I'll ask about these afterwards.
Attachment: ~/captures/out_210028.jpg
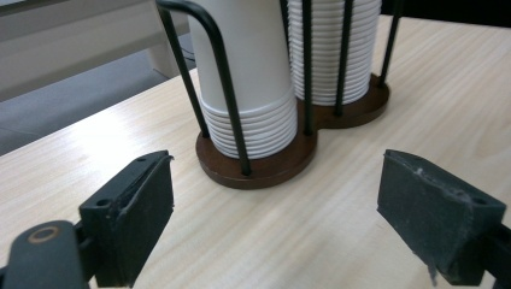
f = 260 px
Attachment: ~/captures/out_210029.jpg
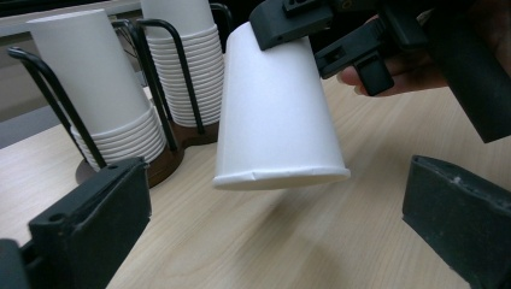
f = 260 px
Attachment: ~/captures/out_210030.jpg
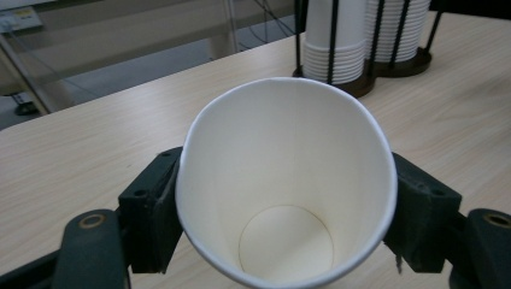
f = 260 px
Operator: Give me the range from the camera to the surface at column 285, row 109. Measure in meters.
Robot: 0.095
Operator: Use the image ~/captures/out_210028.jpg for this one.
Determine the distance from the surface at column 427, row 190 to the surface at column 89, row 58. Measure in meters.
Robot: 1.525
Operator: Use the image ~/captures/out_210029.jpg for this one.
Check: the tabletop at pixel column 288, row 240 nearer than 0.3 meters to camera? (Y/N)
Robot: Y.
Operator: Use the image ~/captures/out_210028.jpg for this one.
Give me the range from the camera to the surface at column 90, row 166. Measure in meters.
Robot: 0.244
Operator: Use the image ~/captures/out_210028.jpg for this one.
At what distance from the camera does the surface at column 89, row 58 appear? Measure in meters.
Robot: 1.260
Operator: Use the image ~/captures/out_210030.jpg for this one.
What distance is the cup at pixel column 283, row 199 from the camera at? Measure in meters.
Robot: 0.142
